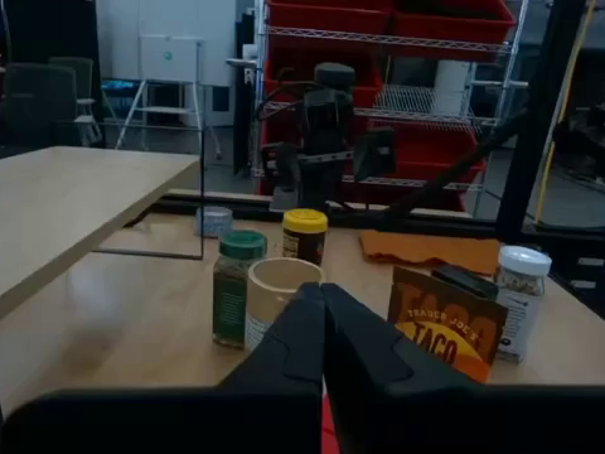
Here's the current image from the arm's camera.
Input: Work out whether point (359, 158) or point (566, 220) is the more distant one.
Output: Point (566, 220).
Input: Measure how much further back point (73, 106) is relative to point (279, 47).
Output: 2.3 ft.
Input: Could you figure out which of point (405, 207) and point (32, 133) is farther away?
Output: Point (32, 133).
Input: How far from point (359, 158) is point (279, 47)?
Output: 5.5 ft.
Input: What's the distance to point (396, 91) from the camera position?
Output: 7.5 ft.
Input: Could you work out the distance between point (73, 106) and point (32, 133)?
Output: 1.0 ft.
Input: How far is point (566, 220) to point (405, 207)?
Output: 9.8 ft.
